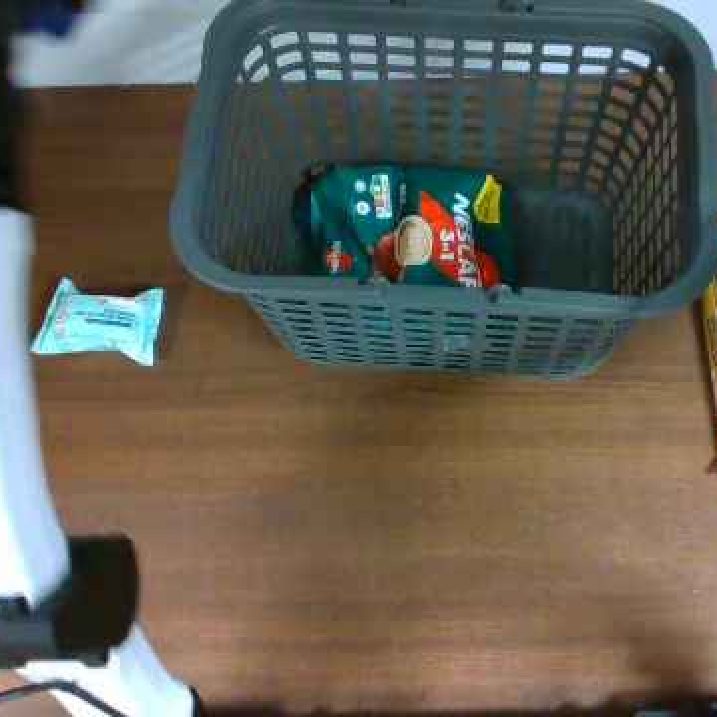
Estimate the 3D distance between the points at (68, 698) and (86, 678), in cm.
4.0
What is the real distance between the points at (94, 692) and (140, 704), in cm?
5.4
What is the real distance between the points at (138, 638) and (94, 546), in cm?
13.1
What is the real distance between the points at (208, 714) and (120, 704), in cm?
17.0
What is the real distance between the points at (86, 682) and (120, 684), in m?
0.029
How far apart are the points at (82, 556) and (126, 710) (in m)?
0.152
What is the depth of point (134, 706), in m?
0.588
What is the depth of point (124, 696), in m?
0.571
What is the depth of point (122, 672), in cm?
56.1
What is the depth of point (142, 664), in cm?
60.1
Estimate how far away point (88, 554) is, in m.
0.488
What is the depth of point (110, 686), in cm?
54.9
